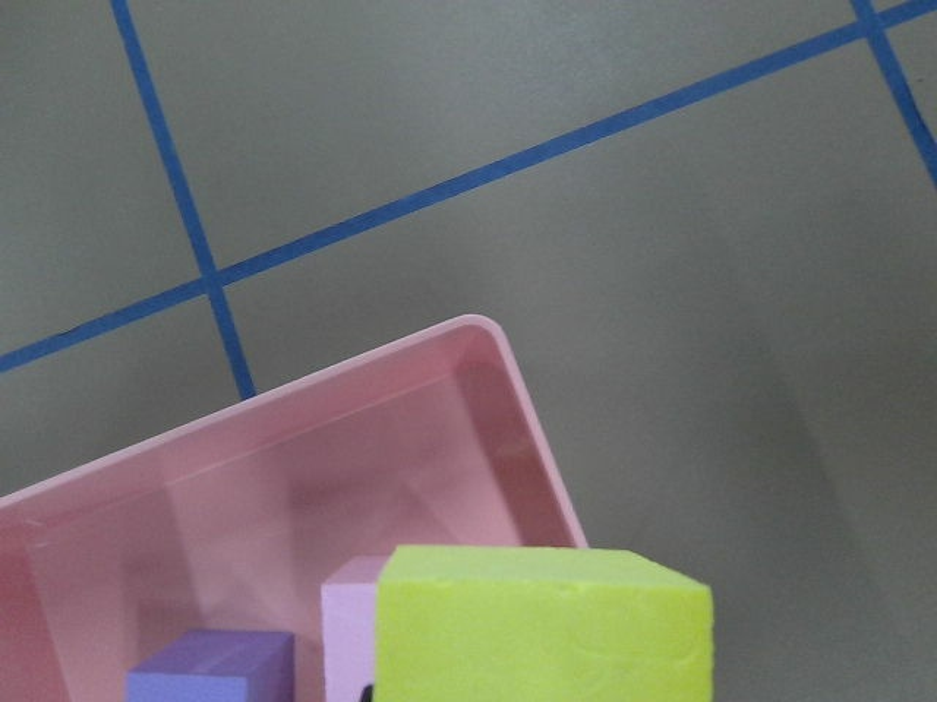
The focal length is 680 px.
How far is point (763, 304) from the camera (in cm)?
36.1
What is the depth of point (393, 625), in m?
0.12
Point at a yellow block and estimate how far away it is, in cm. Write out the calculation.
Position in the image: (542, 622)
Edges: (375, 624), (713, 624)
Size in pixels = 713 - 375 = 338 px
Real size ≈ 5.9 cm
Depth = focal length · real size / size in pixels = 680 · 5.9 / 338 = 11.9 cm
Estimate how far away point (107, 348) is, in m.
0.41
